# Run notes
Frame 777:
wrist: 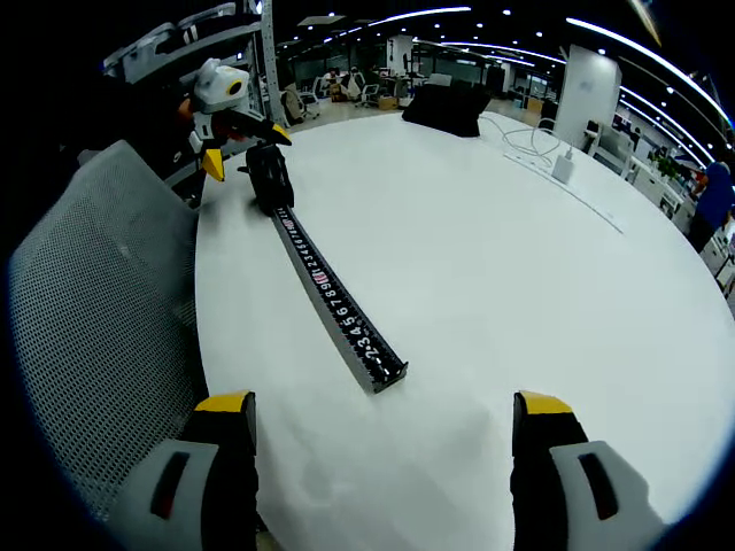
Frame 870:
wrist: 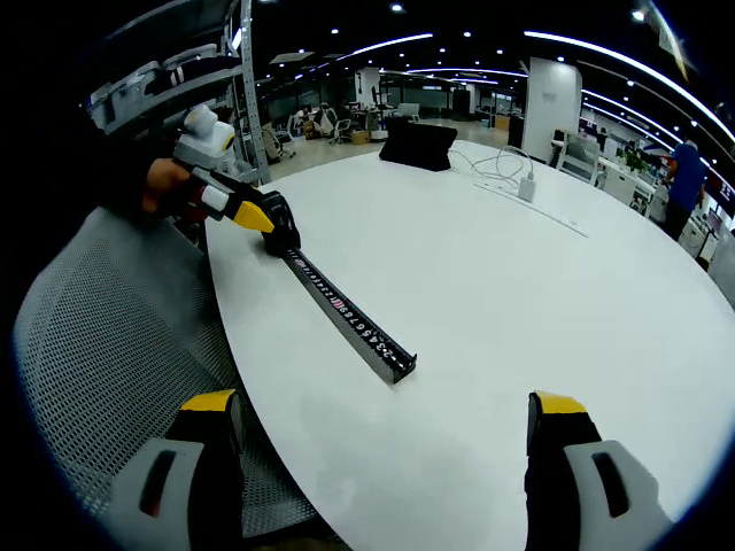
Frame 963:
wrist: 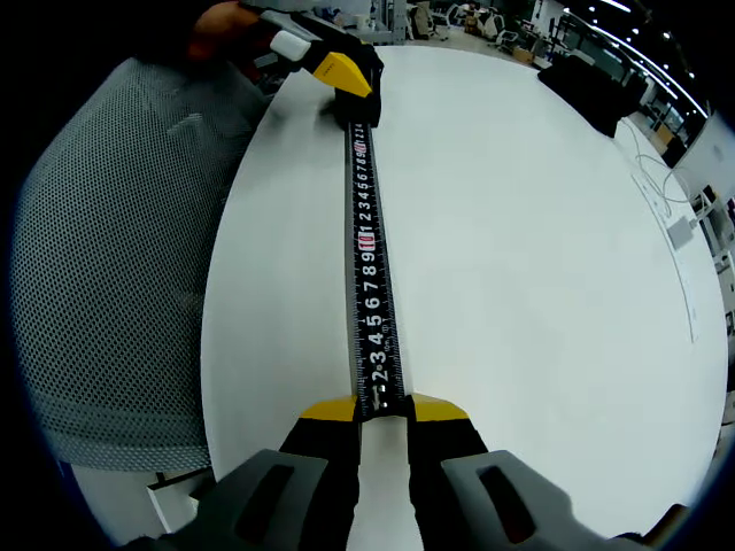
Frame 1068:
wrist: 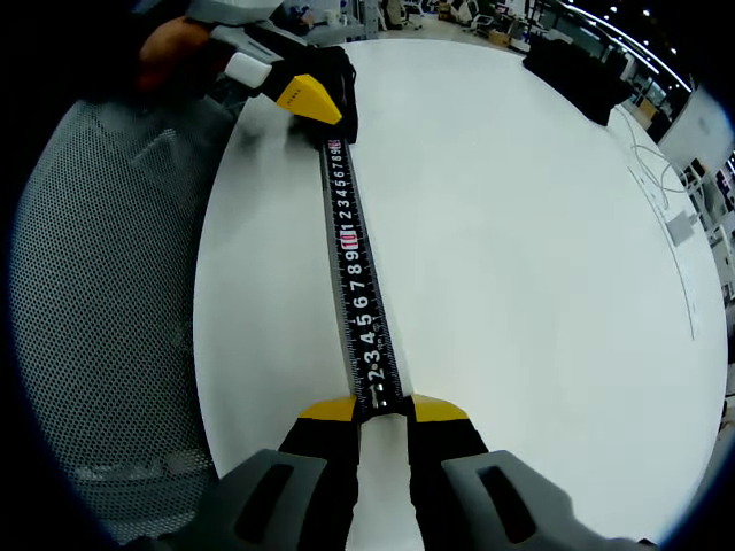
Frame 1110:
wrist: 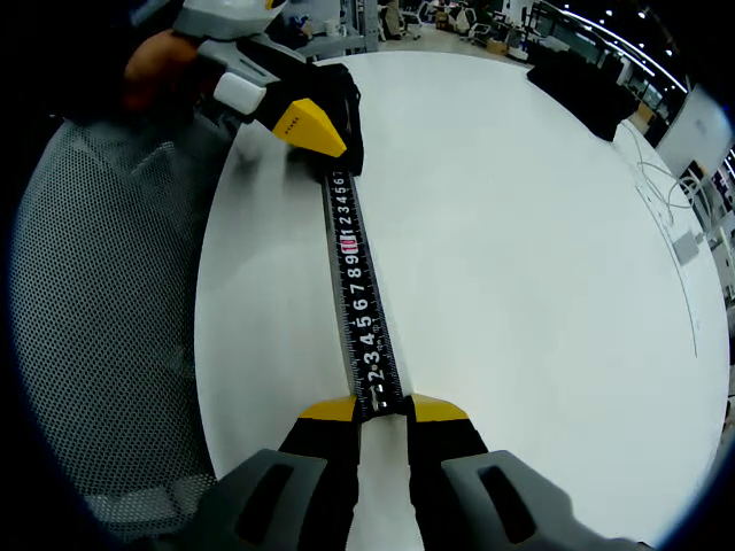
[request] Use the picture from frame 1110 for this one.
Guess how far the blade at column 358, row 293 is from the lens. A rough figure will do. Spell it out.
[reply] Thirteen centimetres
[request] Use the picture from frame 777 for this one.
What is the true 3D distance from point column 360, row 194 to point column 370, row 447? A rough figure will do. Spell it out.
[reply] Twenty-eight centimetres
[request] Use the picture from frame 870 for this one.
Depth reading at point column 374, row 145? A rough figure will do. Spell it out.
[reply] Four hundred twenty-three centimetres
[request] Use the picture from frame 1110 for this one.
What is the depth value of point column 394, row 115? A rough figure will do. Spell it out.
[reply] Twenty-two centimetres
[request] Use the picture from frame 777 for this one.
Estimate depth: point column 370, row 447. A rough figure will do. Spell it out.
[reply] Thirteen centimetres
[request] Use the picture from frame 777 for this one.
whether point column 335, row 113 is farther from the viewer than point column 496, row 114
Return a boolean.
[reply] True
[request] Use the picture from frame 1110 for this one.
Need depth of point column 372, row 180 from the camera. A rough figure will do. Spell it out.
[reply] Eighteen centimetres
